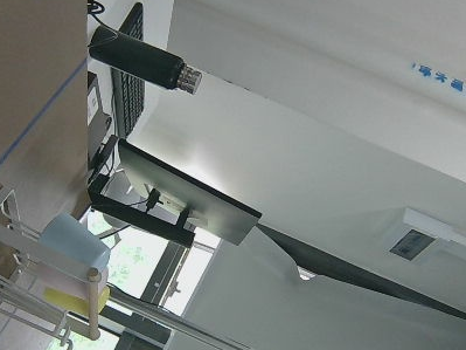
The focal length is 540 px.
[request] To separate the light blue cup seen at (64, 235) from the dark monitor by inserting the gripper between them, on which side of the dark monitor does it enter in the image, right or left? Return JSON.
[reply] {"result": "left"}
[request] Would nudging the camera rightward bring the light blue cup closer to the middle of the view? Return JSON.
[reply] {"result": "no"}
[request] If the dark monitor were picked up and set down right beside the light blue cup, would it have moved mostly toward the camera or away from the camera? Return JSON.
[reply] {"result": "toward the camera"}
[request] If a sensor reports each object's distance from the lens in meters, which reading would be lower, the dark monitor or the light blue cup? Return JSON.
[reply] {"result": "the light blue cup"}
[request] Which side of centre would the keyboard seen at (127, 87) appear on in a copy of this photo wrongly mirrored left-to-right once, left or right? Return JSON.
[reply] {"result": "right"}
